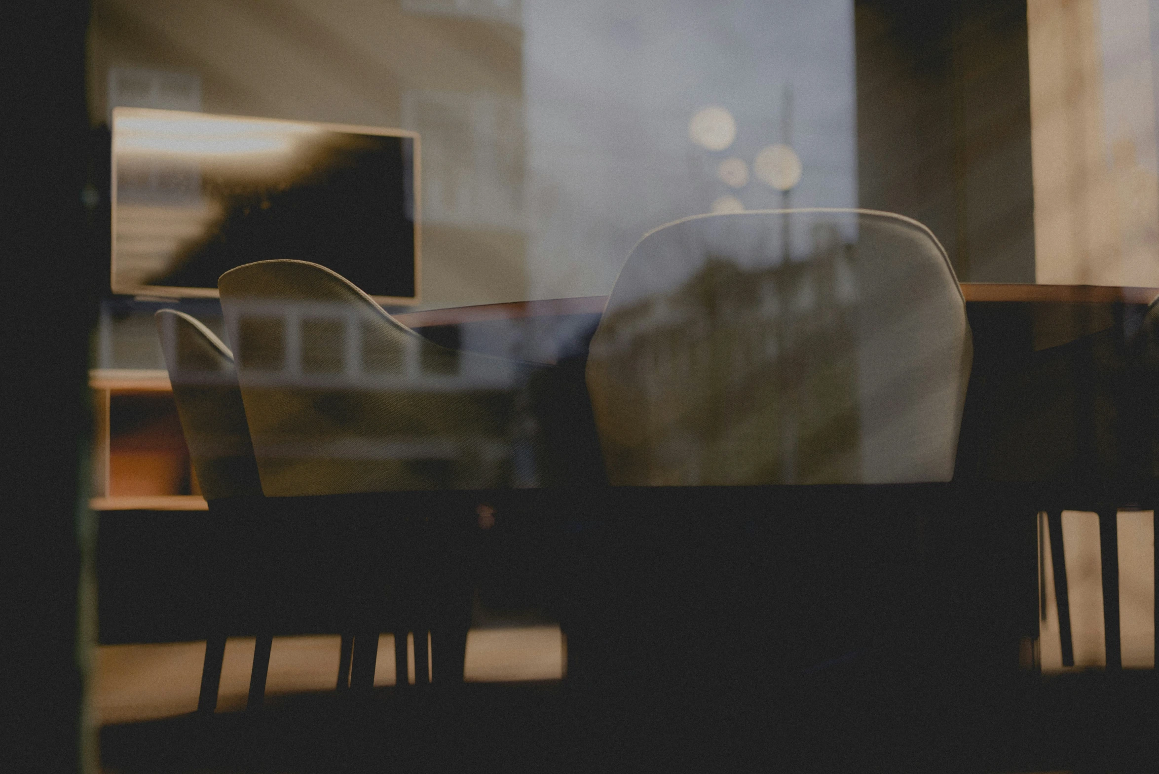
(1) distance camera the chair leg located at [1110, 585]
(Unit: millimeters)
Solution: Approx. 2210 mm.
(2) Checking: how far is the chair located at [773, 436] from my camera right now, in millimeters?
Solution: Approx. 1464 mm.
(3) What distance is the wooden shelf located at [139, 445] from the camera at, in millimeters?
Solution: Approx. 3134 mm.
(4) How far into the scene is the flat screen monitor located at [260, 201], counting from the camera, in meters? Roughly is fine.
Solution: Approx. 3.62 m.
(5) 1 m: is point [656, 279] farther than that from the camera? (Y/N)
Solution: Y.
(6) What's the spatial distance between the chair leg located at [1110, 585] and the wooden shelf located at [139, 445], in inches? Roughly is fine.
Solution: Approx. 112 in.
